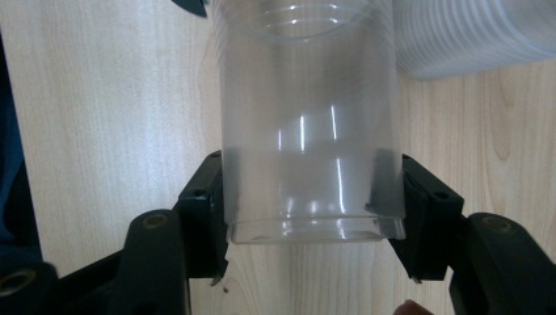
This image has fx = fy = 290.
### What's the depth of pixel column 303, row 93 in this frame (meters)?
0.072 meters

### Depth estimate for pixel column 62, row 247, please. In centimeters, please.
19.5 centimeters

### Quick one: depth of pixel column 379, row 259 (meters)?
0.228 meters

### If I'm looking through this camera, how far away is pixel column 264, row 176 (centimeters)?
7.3 centimeters

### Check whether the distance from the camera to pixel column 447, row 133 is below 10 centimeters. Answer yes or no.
no

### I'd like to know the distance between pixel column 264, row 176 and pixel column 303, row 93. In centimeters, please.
2.3 centimeters

